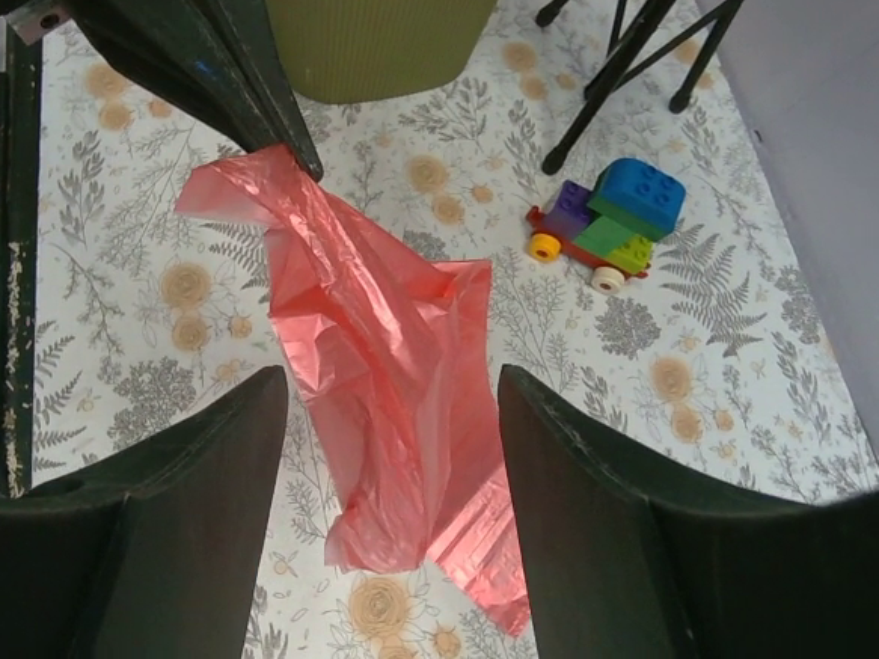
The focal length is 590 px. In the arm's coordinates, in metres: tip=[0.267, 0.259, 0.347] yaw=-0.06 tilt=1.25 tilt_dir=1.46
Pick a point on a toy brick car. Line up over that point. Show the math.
Toy brick car: at (605, 228)
Where the gripper would land: (367, 415)
Gap right in the picture ≈ 0.214 m
Gap up in the picture ≈ 0.198 m
Picture right, in the arm's axes = (cos(yaw), sin(yaw)) = (cos(-0.06), sin(-0.06)) = (0.998, -0.060)
Picture up, in the arm's axes = (-sin(yaw), cos(yaw)) = (0.060, 0.998)
Move = gap right · picture right + gap up · picture up = 0.214 · (0.998, -0.060) + 0.198 · (0.060, 0.998) = (0.225, 0.185) m
Target = tip + move = (0.267, 0.259) + (0.225, 0.185) = (0.492, 0.444) m
Length of the move = √(0.225² + 0.185²) = 0.291 m
Lined up already (within 0.02 m)? 0.291 ≥ 0.02, so no
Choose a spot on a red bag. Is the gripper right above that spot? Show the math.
Red bag: at (382, 327)
Where the gripper would land: (367, 415)
Gap right in the picture ≈ 0.001 m
Gap up in the picture ≈ 0.022 m
Picture right, in the arm's axes = (cos(yaw), sin(yaw)) = (cos(-0.06), sin(-0.06)) = (0.998, -0.060)
Picture up, in the arm's axes = (-sin(yaw), cos(yaw)) = (0.060, 0.998)
Move = gap right · picture right + gap up · picture up = 0.001 · (0.998, -0.060) + 0.022 · (0.060, 0.998) = (0.002, 0.022) m
Target = tip + move = (0.267, 0.259) + (0.002, 0.022) = (0.269, 0.281) m
Length of the move = √(0.002² + 0.022²) = 0.022 m
Lined up (within 0.02 m)? 0.022 ≥ 0.02, so no
